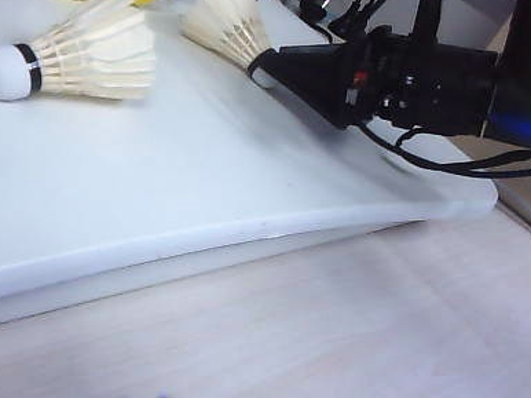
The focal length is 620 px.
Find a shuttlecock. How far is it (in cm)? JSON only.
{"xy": [96, 55], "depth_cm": 32.5}
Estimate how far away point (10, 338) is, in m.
0.281
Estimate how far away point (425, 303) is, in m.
0.453
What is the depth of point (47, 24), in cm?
41.0
